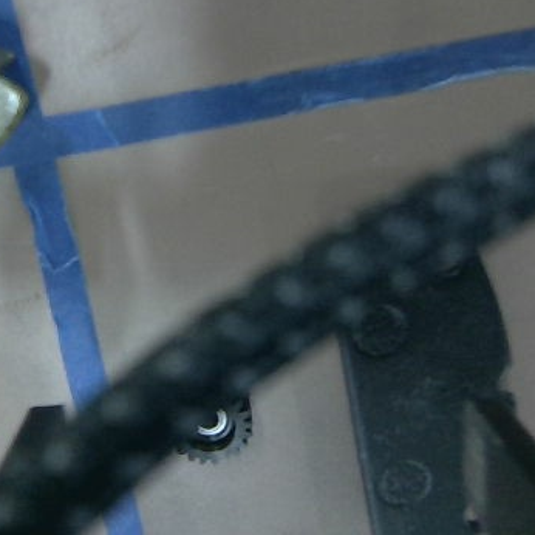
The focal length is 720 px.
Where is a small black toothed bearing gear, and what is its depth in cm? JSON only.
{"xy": [221, 438], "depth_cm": 19.0}
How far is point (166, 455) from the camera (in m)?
0.181
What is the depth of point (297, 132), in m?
0.171
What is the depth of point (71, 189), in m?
0.173
